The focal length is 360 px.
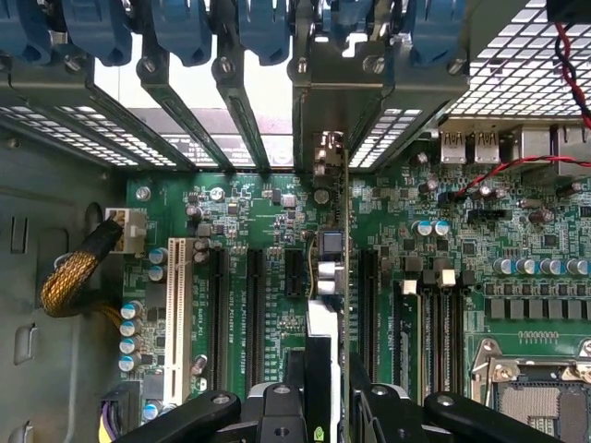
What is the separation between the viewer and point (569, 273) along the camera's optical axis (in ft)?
0.661

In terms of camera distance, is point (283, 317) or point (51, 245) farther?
point (283, 317)

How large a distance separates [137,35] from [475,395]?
8.81 inches

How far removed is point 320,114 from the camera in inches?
4.64

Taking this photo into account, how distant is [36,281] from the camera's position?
5.79 inches

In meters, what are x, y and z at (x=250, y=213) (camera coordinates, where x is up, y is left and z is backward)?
(0.007, 0.025, -0.205)

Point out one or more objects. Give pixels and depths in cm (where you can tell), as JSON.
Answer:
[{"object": "yellow braided cable", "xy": [68, 277]}, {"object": "green motherboard", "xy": [248, 232], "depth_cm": 20.4}, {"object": "gpu", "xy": [324, 277]}]

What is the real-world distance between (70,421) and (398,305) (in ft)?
0.564

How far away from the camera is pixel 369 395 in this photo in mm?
97

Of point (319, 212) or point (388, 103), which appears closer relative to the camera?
point (388, 103)

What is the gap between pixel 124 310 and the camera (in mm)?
193

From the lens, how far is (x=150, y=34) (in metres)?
0.095

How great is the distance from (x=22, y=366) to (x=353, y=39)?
0.166m

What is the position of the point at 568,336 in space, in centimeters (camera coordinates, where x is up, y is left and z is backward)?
(-6.1, -15.2, -19.9)

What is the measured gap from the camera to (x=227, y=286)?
201 millimetres

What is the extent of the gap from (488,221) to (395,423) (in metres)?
0.156

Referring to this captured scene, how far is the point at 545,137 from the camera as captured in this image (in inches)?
7.00

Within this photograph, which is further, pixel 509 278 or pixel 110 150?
pixel 509 278
